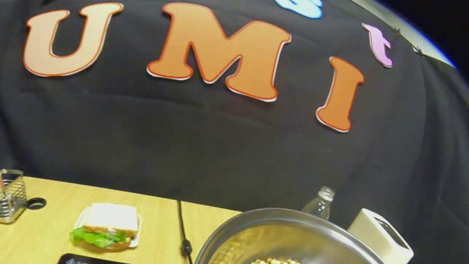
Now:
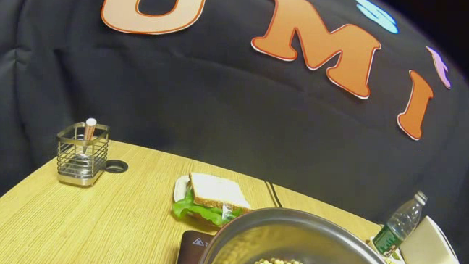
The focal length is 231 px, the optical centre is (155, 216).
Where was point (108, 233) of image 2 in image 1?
[24, 260]
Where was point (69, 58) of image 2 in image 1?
[0, 104]
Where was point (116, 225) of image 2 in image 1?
[30, 254]
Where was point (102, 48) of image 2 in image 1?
[26, 92]
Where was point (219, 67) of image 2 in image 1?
[124, 98]
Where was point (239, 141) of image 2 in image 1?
[152, 166]
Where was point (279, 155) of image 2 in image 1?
[194, 174]
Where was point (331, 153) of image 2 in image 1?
[249, 163]
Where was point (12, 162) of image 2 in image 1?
out of view
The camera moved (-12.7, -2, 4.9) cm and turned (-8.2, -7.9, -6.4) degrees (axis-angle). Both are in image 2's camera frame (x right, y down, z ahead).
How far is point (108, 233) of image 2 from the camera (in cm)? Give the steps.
Same point in image 1: (24, 260)
Lens distortion: too large to triangulate
Depth by eye ≈ 38.5 cm
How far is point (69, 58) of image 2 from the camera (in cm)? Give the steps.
Same point in image 1: (0, 104)
Lens distortion: too large to triangulate
Depth by eye ≈ 49.2 cm
